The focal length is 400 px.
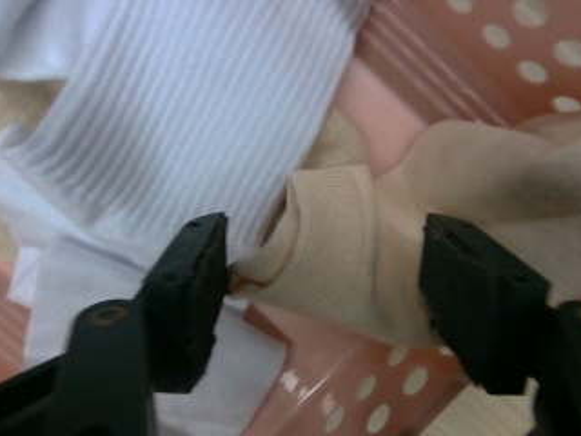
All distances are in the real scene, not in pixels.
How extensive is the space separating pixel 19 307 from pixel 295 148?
117mm

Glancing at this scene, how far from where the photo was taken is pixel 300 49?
0.118m

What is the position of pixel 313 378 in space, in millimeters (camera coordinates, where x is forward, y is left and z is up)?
(147, -9, -60)

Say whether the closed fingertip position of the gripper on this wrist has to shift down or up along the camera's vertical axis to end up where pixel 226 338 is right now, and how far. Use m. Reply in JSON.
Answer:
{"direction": "down", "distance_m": 0.034}

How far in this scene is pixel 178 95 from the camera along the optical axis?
0.373 ft

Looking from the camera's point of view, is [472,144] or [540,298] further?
[472,144]

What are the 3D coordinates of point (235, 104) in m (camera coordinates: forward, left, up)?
(0.116, 0.016, 0.033)

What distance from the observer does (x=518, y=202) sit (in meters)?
0.079

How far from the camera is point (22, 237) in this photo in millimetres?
126

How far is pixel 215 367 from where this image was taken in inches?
5.27

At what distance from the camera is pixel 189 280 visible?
71mm

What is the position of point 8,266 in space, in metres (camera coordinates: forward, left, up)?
(0.142, 0.103, -0.017)

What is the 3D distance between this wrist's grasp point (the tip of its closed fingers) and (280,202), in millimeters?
20

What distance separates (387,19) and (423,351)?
10.7cm

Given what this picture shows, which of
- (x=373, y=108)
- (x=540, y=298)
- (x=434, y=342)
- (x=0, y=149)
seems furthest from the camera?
(x=373, y=108)

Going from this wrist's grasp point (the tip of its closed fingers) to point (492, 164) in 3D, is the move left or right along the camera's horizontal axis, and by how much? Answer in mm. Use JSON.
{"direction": "right", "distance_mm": 34}

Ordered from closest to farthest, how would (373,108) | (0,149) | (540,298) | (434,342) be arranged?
(540,298) → (0,149) → (434,342) → (373,108)

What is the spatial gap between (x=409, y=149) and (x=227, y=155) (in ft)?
0.207

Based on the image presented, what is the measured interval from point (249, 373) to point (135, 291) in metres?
0.049

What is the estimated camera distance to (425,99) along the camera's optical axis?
0.135 meters

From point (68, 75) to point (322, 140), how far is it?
75mm

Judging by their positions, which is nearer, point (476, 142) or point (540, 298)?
point (540, 298)

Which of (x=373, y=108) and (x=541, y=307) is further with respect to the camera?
(x=373, y=108)

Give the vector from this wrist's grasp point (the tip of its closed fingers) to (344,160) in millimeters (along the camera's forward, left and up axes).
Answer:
(16, -9, 25)

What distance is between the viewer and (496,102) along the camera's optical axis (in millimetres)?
133

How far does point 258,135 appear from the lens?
0.118 metres
